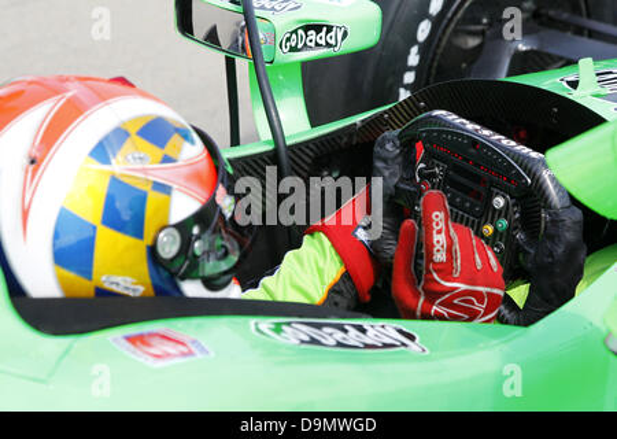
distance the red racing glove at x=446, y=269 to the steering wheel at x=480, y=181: 0.2 m
